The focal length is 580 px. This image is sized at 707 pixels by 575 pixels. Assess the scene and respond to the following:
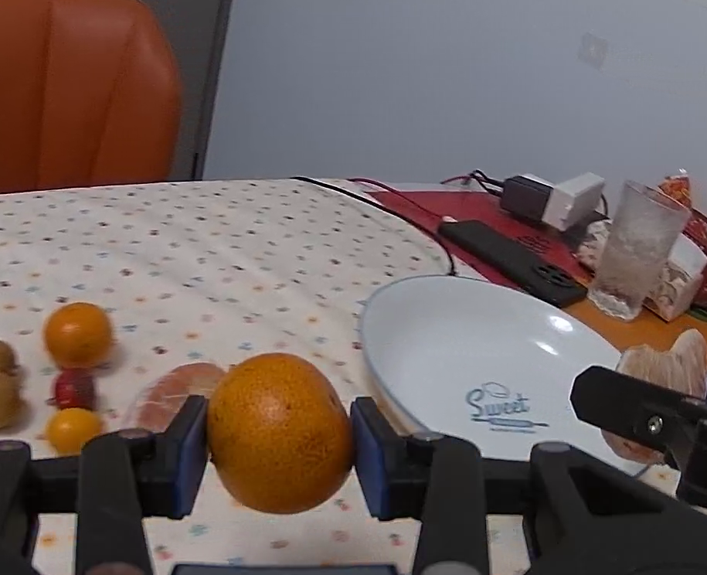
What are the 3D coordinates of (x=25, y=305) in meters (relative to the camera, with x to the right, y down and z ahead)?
(-0.210, 0.013, 0.327)

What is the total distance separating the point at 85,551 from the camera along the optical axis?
0.206 feet

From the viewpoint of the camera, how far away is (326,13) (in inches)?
56.46

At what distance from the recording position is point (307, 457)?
0.125 metres

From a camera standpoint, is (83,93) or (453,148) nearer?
(83,93)

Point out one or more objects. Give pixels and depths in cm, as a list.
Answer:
- orange chair [44,98]: 85.2 cm
- white plate [453,345]: 40.2 cm
- segment [670,361]: 20.0 cm
- mandarin [76,334]: 28.0 cm

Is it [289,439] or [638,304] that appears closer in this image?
[289,439]

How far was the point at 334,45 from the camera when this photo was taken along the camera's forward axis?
1.423 meters

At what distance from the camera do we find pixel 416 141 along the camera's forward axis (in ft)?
4.143

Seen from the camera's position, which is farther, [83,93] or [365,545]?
[83,93]

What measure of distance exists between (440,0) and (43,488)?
1.263 m

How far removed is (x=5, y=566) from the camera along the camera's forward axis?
0.175ft

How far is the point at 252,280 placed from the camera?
430mm

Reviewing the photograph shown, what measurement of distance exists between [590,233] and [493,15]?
2.044 feet

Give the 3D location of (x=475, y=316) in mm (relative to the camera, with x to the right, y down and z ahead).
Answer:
(91, 22, 421)

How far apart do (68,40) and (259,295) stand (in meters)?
0.732

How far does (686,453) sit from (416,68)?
1.218m

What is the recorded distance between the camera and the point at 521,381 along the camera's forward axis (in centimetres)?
39.0
